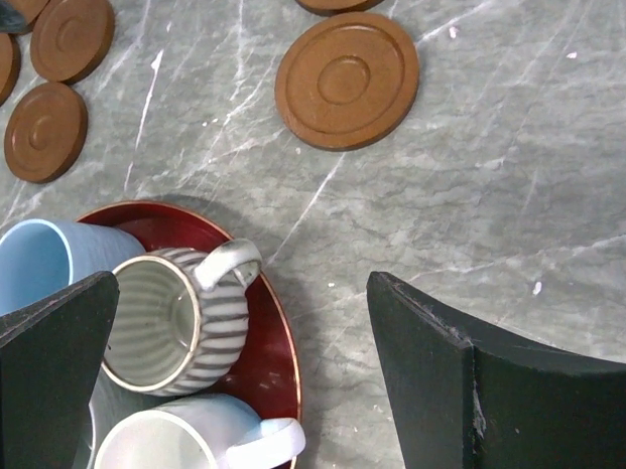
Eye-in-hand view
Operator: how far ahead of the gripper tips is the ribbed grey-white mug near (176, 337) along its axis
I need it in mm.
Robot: About 68 mm
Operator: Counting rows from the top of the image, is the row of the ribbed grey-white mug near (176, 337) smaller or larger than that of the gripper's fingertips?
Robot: Larger
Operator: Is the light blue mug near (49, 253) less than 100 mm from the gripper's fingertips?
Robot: No
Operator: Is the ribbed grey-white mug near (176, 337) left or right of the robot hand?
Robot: Left
